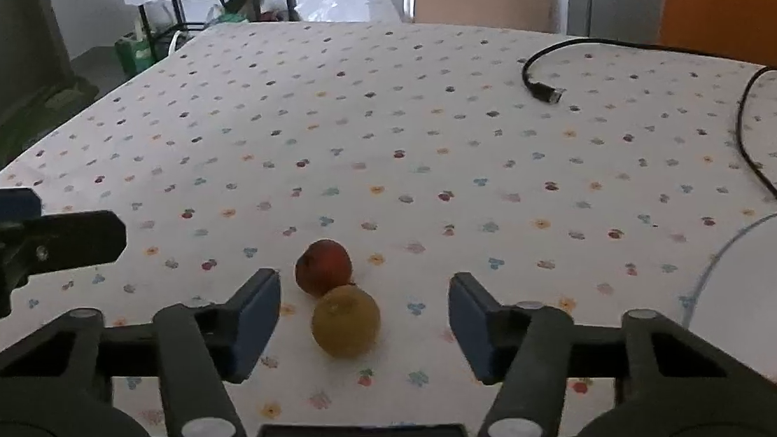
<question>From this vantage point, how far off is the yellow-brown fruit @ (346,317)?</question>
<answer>0.190 m</answer>
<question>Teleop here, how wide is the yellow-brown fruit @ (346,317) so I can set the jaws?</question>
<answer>0.027 m</answer>
